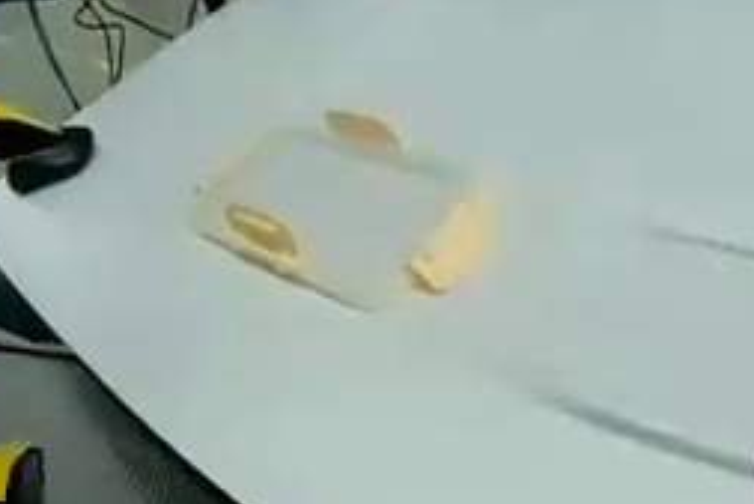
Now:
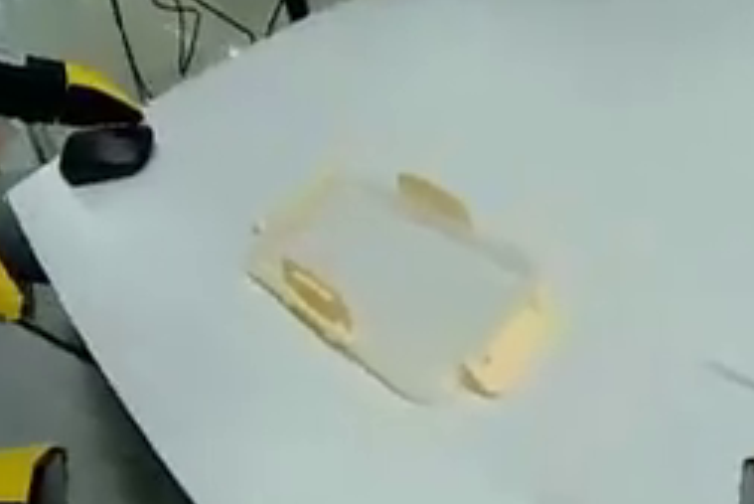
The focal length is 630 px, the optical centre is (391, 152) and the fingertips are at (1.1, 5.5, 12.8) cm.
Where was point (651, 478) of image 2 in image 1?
[609, 339]
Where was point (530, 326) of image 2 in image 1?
[469, 223]
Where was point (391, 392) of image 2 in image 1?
[342, 305]
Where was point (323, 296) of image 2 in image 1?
[267, 230]
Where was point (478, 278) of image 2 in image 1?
[414, 192]
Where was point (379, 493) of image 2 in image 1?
[345, 400]
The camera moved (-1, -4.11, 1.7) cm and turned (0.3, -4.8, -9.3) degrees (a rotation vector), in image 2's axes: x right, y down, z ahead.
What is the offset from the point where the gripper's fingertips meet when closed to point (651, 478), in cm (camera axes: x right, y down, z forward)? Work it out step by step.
Same point in image 1: (609, 339)
Lens distortion: too large to triangulate
Depth by eye ≈ 22.9 cm
Right of the camera ≈ 11.2 cm
Down from the camera ≈ 14.1 cm
Offset = (right, down, depth) - fingertips = (11.2, 14.1, 22.9) - (1.1, 5.5, 12.8) = (10.1, 8.6, 10.1) cm
Between the fingers? no
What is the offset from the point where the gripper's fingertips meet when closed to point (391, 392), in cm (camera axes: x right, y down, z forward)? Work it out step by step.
Same point in image 1: (342, 305)
Lens distortion: too large to triangulate
Depth by eye ≈ 29.5 cm
Right of the camera ≈ 0.0 cm
Down from the camera ≈ 11.8 cm
Offset = (right, down, depth) - fingertips = (0.0, 11.8, 29.5) - (1.1, 5.5, 12.8) = (-1.1, 6.3, 16.7) cm
Between the fingers? no
